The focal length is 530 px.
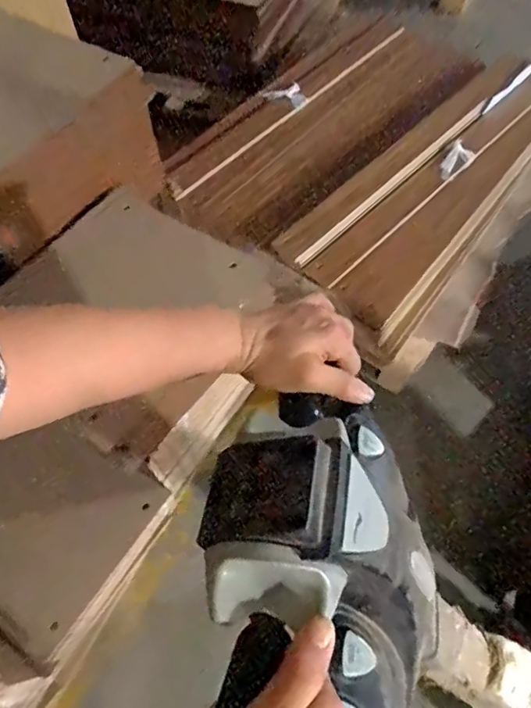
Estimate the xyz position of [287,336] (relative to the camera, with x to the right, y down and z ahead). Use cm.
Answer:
(1.6, -1.3, 38.2)

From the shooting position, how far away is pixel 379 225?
1.401 metres

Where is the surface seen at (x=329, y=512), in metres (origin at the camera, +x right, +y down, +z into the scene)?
(0.035, 0.088, 0.298)

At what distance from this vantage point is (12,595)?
3.172ft

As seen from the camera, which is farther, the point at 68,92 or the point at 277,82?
the point at 277,82

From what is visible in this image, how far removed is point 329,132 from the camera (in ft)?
5.311

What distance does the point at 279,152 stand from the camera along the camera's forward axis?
156.4 cm

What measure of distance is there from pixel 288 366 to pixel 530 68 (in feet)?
5.704

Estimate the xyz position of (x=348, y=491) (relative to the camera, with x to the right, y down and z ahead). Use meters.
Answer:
(0.048, 0.080, 0.311)

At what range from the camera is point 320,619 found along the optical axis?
28.7cm

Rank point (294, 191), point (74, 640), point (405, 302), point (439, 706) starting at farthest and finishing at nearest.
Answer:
point (294, 191) > point (405, 302) > point (439, 706) > point (74, 640)

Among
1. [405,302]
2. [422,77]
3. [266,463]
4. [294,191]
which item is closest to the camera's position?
[266,463]

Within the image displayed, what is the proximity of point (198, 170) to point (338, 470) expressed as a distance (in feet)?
4.572

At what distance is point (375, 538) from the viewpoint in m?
0.317

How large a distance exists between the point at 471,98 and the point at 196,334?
5.109ft

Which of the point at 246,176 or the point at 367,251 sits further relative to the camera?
the point at 246,176

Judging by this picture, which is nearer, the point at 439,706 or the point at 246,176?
the point at 439,706

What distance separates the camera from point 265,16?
1919mm

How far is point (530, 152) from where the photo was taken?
167.0 cm

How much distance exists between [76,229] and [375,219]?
757 millimetres

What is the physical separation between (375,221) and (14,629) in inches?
47.28

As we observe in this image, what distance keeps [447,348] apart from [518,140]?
2.249ft

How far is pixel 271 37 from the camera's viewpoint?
196.5 cm
